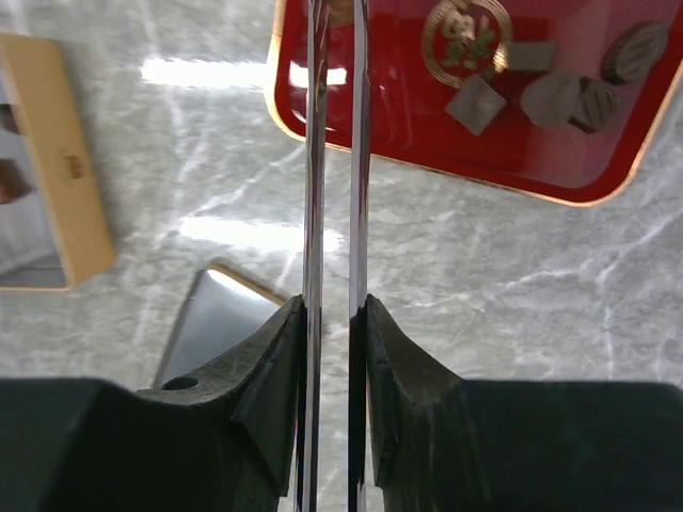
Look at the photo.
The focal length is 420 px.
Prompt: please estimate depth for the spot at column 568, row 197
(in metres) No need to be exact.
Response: Its depth is about 0.27 metres.

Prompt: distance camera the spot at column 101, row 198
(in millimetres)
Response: 358 millimetres or so.

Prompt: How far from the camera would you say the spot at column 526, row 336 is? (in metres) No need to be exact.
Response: The spot at column 526, row 336 sits about 0.33 metres away.

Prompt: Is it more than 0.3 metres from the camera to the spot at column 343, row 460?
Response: yep

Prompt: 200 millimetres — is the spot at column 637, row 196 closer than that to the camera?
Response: nope

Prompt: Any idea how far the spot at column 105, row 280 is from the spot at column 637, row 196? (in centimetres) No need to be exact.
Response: Straight line: 44 centimetres.

